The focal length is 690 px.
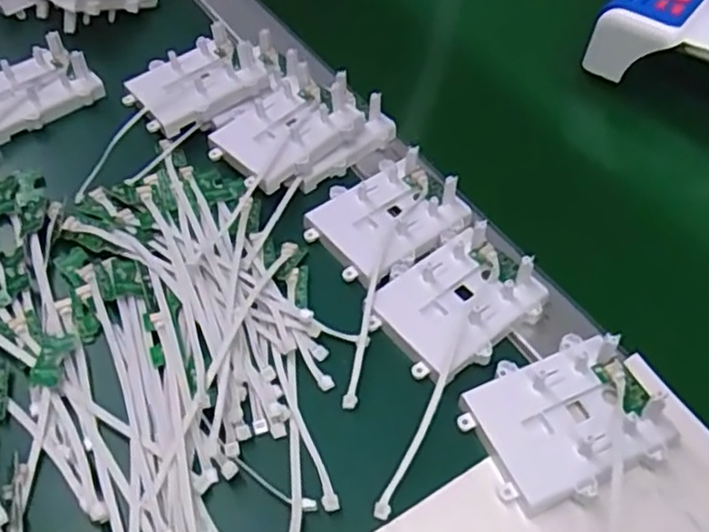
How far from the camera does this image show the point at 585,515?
0.314 metres

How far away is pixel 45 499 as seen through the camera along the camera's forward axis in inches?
12.27

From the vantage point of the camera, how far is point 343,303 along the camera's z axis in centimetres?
37.4

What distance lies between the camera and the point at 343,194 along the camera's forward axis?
1.349 feet

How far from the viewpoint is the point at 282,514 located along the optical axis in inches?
12.08

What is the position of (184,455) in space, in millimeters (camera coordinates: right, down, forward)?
(-75, 84, 313)

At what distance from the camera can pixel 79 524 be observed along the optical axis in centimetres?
30.3

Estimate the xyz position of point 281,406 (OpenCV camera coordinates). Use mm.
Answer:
(-35, 66, 334)

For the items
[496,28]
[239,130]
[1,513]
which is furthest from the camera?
[496,28]

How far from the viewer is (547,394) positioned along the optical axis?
33.5cm

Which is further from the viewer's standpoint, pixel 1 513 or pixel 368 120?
pixel 368 120

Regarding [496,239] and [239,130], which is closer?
[496,239]

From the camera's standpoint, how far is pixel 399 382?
0.349 m

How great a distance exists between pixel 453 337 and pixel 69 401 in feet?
0.620

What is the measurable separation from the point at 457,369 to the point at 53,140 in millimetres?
305

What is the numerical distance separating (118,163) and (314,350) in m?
0.181

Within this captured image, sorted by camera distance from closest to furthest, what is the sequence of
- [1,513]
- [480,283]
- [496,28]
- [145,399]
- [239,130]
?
[1,513]
[145,399]
[480,283]
[239,130]
[496,28]

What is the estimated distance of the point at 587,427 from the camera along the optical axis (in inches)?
12.80

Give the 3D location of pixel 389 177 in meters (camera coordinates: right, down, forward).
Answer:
(0.021, -0.054, 0.416)

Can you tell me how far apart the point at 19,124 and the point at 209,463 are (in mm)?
269

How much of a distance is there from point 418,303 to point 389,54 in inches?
54.97

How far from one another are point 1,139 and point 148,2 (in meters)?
0.166

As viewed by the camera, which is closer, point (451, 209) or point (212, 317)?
point (212, 317)
